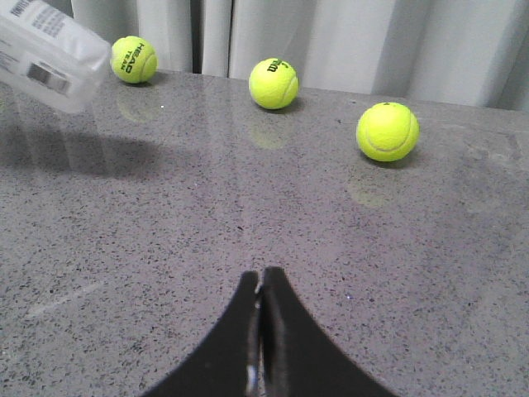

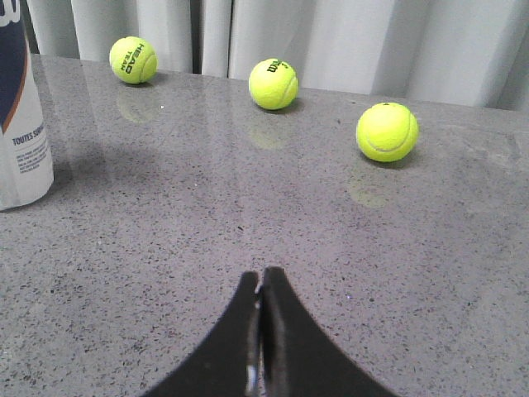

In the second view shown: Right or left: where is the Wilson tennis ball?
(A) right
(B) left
(A) right
